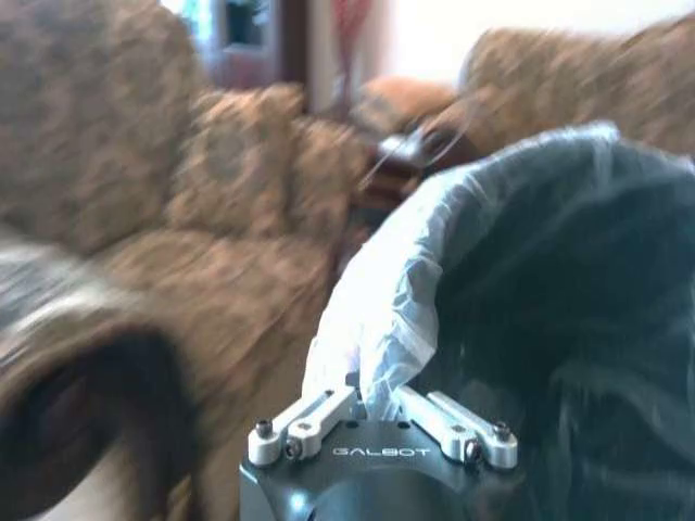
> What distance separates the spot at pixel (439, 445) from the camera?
0.128 metres
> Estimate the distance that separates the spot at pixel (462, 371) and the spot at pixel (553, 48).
1.349 metres
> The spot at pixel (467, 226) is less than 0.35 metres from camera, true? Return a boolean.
True
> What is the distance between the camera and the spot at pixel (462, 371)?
0.247 metres
